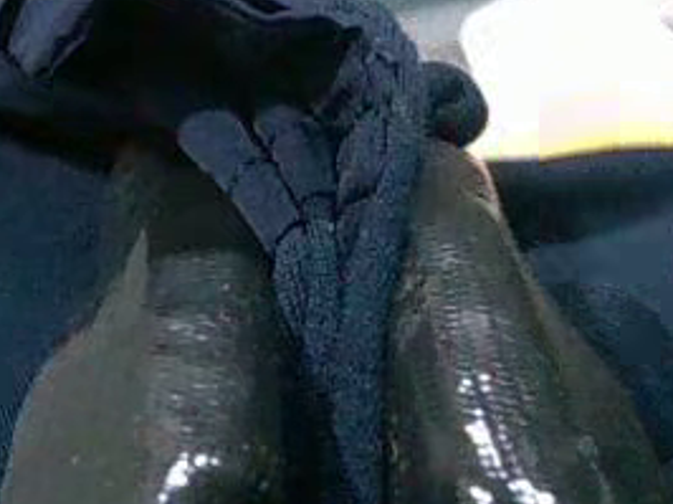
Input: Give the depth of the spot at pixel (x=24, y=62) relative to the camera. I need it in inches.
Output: The camera is 3.5 in from the spot at pixel (x=24, y=62).
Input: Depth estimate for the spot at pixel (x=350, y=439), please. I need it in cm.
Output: 6.6 cm from the camera.
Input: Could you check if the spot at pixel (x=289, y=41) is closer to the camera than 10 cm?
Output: Yes
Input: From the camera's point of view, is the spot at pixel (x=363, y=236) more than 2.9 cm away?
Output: Yes
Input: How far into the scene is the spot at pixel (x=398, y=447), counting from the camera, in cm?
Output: It's roughly 6.4 cm from the lens.
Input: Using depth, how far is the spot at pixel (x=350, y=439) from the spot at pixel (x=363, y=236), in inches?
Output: They're about 0.5 in apart.
